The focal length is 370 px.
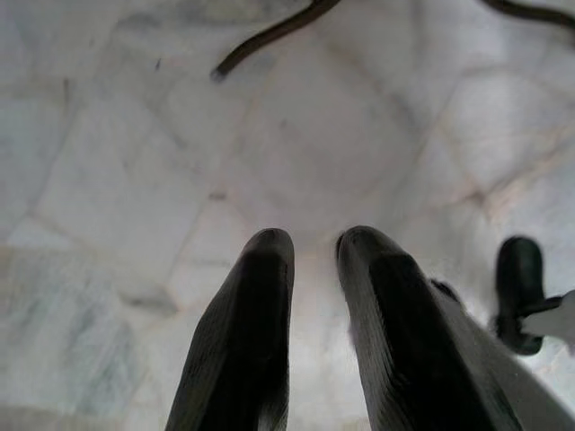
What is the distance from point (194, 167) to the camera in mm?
706

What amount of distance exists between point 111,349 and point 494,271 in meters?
0.74

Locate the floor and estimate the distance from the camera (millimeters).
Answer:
(135, 180), 747 millimeters

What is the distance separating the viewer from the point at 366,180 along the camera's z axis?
2.166 feet

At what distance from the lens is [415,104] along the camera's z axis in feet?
2.15

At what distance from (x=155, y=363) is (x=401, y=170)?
592mm

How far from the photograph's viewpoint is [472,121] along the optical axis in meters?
0.64

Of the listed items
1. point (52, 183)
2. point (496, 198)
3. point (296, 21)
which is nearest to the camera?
point (296, 21)

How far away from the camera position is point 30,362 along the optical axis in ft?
2.47

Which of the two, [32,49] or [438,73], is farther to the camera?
[32,49]

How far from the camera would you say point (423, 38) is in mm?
659

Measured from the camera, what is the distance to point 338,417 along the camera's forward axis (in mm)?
661

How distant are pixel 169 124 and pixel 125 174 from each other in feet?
0.47

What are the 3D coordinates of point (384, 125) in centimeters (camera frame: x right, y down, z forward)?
(17.0, -16.2, 65.9)

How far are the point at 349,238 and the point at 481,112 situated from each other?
658 millimetres

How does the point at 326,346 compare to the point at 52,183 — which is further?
the point at 52,183

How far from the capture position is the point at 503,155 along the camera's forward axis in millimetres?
636

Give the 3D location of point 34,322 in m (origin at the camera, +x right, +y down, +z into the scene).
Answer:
(-0.534, 0.225, 0.755)
